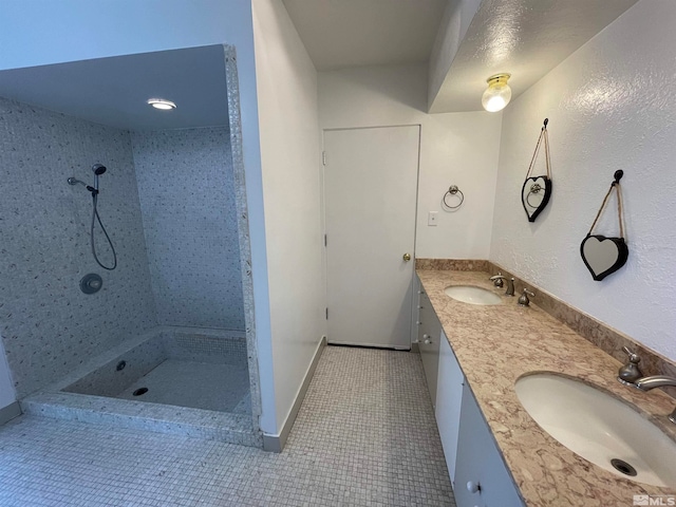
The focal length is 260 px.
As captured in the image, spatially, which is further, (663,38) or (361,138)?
(361,138)

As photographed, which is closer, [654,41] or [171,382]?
[654,41]

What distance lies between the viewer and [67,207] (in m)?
2.00

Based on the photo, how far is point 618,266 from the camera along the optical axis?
3.34ft

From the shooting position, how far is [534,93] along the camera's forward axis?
1598 mm

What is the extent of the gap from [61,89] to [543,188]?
9.39 feet

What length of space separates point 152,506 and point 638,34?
2.85 m

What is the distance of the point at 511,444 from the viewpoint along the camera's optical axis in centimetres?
67

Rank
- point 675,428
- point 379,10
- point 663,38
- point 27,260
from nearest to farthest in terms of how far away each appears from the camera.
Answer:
point 675,428
point 663,38
point 379,10
point 27,260

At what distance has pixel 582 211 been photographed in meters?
1.23

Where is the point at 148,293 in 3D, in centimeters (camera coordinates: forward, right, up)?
(274, -200, -42)

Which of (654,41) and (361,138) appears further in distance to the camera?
(361,138)

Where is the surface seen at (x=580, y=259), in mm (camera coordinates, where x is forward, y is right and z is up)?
(1237, 1157, -28)

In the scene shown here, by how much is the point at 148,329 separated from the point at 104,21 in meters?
2.61

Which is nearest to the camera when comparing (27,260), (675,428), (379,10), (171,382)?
(675,428)

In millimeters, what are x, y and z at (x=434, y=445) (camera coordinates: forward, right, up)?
(1536, 573, -1136)

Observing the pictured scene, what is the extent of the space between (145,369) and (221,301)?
90cm

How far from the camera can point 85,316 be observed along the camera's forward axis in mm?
2148

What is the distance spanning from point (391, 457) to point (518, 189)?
74.6 inches

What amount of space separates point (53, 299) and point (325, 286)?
6.89 ft

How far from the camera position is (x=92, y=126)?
2.18 meters

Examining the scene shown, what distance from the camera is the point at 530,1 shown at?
894 mm

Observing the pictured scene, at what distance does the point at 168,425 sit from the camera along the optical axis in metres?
1.62
